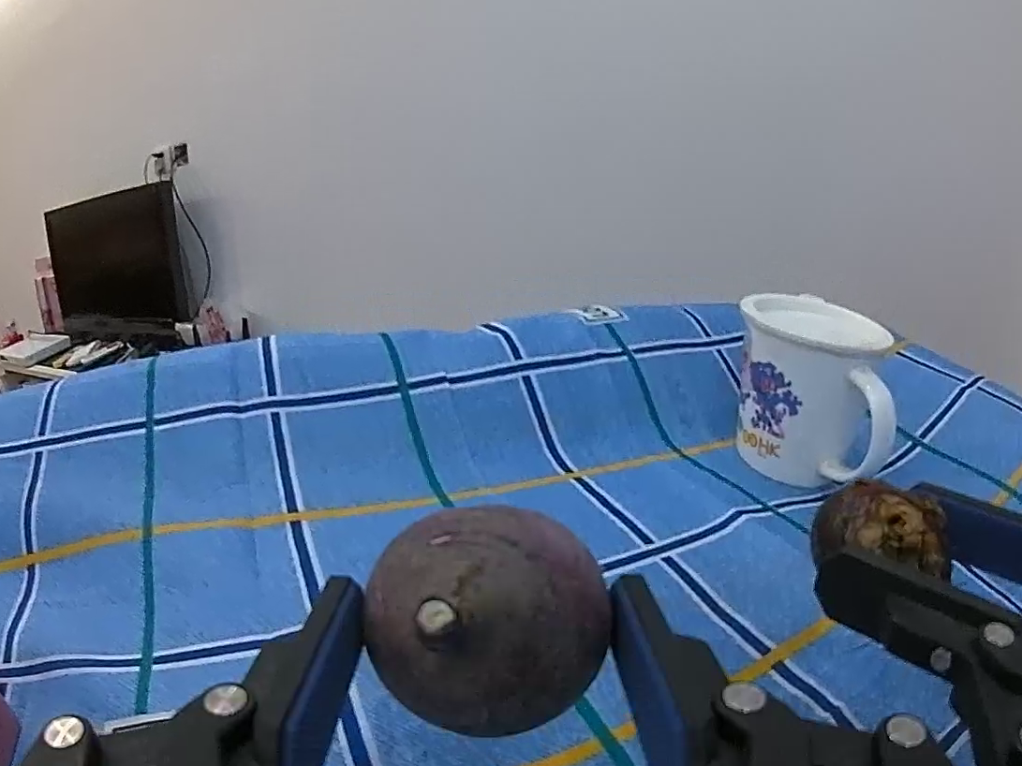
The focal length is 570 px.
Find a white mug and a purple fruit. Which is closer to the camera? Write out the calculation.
White mug: pixel (810, 383), depth ≈ 27.5 cm
Purple fruit: pixel (488, 607), depth ≈ 9.7 cm
Compare the depths: 9.7 < 27.5
Closer: purple fruit
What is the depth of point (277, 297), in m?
1.539
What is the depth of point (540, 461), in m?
0.332
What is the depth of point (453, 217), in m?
1.283
